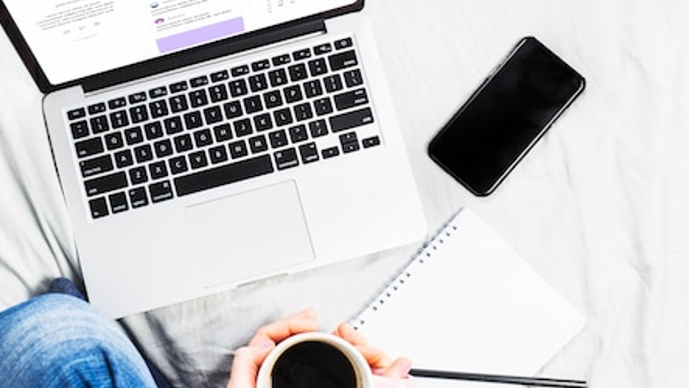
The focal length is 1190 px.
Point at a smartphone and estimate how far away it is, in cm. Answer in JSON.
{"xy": [506, 117], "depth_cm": 108.0}
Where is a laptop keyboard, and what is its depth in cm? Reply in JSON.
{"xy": [223, 128], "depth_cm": 107.4}
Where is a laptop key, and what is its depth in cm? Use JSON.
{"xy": [224, 175], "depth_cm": 107.3}
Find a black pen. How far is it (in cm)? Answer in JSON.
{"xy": [501, 379], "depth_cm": 104.2}
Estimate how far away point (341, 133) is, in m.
1.069
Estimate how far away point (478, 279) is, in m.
1.063
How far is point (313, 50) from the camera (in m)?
1.077
